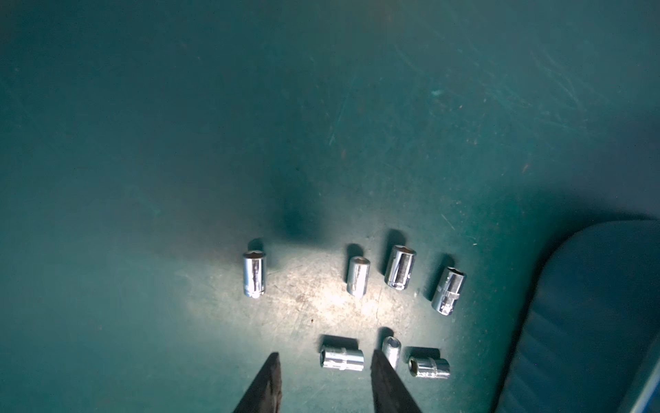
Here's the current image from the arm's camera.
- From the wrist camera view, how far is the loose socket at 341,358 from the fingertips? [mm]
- Approx. 57 millimetres
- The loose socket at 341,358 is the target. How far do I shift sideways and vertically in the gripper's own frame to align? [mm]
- Right by 9 millimetres, down by 50 millimetres
